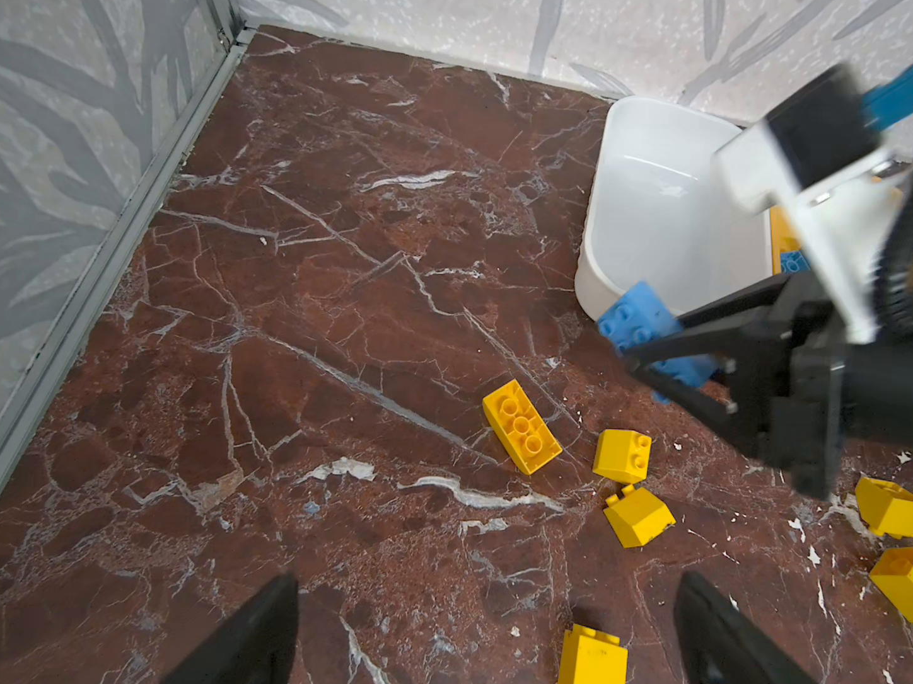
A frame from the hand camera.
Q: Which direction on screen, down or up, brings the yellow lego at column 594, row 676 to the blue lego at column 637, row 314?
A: Up
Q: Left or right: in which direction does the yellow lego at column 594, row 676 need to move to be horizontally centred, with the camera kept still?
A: Left
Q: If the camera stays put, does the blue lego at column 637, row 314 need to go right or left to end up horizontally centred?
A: Left
